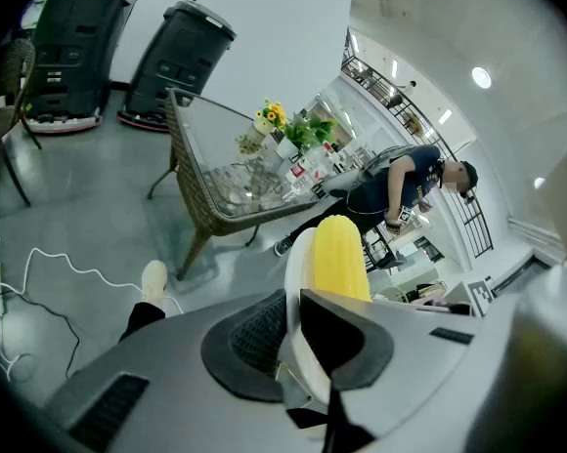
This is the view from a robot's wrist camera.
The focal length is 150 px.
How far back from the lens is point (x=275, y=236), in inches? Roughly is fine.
54 in
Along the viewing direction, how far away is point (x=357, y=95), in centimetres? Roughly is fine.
333 cm
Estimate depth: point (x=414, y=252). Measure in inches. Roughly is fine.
181 in
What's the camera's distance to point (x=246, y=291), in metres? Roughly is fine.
0.91 m
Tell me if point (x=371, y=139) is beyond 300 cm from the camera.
yes
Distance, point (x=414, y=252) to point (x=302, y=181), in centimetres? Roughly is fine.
664 cm
